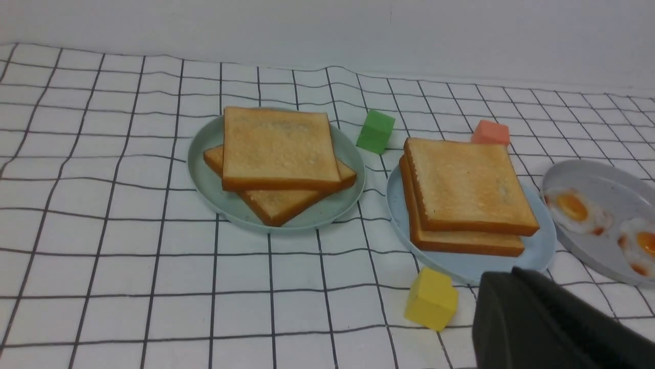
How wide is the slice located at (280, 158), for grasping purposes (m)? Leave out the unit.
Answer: 0.112
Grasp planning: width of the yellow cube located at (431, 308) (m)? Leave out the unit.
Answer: 0.041
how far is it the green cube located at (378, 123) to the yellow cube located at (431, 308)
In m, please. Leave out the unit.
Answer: 0.232
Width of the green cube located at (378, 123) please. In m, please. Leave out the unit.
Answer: 0.033
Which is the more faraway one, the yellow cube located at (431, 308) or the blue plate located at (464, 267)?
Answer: blue plate
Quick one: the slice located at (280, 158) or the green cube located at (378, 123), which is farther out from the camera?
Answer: green cube
